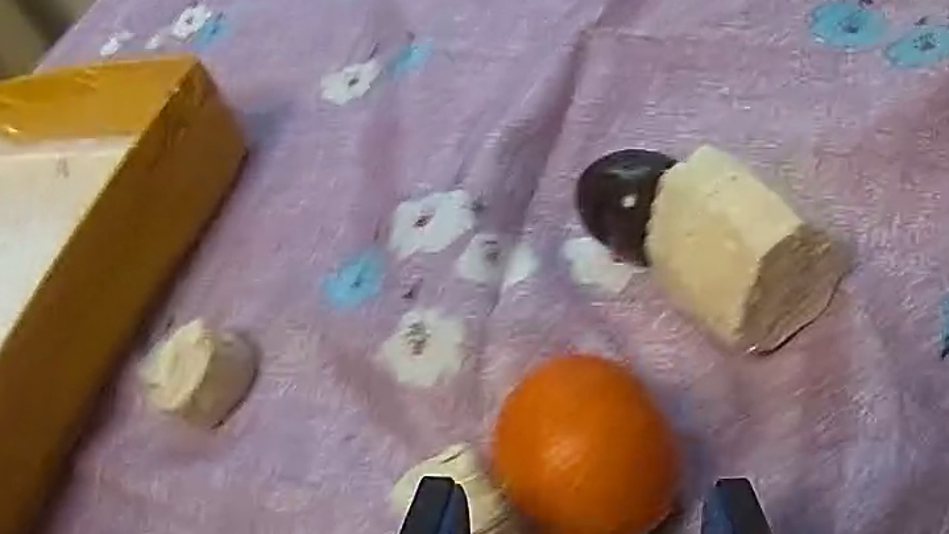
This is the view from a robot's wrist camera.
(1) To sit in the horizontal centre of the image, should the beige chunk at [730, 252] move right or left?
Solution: Left.
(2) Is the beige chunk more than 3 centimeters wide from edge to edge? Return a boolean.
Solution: True
